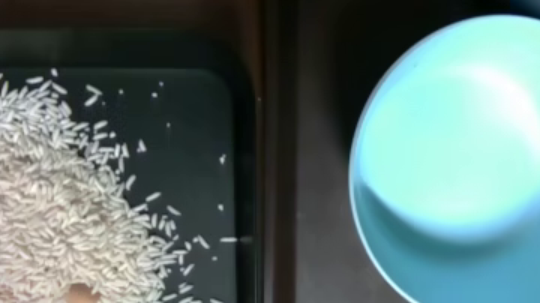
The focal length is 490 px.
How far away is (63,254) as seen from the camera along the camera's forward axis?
0.211 meters

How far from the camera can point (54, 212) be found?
0.692 feet

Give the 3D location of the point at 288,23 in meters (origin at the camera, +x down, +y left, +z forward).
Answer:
(-0.057, -0.009, 0.219)

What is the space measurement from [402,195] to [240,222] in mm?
75

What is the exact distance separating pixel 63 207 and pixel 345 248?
123 millimetres

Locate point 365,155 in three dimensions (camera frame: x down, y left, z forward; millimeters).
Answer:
(2, -43, 217)

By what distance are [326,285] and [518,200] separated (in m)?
0.100

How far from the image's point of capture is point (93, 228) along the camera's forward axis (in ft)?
0.704

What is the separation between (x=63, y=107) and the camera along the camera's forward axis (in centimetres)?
21.8

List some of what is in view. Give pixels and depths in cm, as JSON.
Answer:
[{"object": "bowl", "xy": [497, 168], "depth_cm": 22.0}]

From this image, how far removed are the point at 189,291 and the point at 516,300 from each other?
0.469ft

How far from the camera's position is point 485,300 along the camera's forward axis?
198 mm

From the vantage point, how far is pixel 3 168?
0.214m

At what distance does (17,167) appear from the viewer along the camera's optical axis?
213 millimetres

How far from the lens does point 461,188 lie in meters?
0.221
